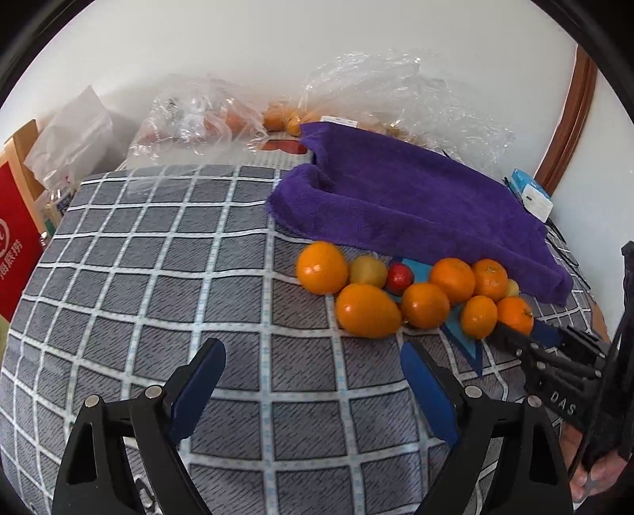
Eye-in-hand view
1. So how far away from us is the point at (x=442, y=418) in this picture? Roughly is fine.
7cm
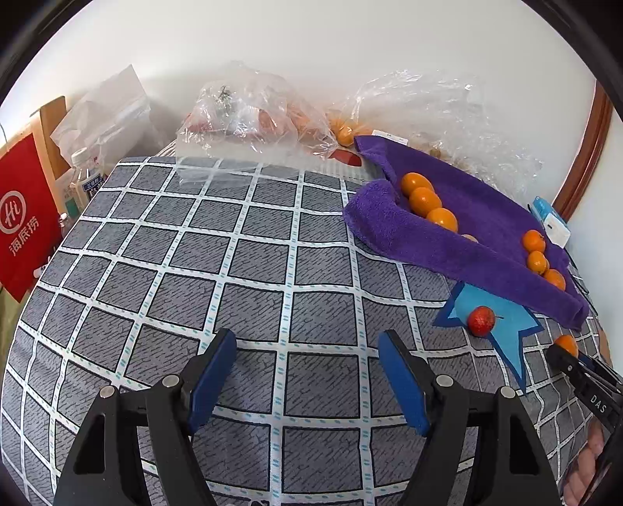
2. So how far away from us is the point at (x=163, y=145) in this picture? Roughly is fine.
36cm
